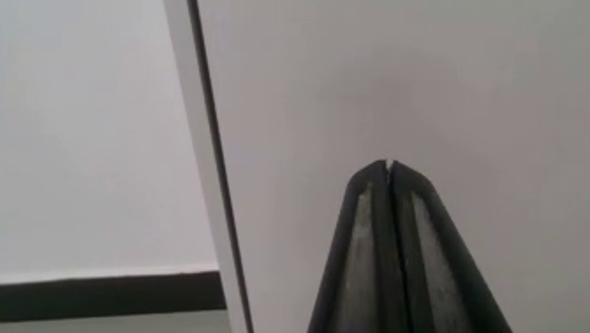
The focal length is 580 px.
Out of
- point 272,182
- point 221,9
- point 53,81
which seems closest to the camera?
point 221,9

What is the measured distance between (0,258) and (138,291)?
0.568ft

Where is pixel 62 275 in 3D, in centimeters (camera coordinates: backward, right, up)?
(-77.9, -30.4, -14.5)

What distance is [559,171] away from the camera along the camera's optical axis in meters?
0.294

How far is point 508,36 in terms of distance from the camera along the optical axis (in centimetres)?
24.2

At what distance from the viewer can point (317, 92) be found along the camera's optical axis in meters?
0.250

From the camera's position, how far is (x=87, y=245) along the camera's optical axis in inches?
29.47

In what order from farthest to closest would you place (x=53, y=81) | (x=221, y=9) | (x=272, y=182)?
1. (x=53, y=81)
2. (x=272, y=182)
3. (x=221, y=9)

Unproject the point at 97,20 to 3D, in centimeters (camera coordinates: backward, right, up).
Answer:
(-56.5, -18.2, 13.5)

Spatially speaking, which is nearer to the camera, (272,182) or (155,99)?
(272,182)

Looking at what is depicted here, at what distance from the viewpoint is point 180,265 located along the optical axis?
30.43 inches

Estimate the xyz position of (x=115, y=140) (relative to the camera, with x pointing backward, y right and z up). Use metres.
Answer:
(-0.649, -0.193, 0.027)

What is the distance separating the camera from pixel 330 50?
240 millimetres

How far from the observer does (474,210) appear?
307 millimetres

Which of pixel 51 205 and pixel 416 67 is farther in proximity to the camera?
pixel 51 205

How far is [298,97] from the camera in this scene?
0.820ft

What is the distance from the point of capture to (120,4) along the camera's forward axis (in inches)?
21.91

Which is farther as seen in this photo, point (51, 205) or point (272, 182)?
point (51, 205)

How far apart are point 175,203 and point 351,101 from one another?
1.596ft

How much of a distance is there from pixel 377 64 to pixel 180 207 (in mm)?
505

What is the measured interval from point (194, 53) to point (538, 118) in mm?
161

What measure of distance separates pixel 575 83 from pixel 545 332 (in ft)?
0.688

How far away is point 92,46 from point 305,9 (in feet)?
1.338
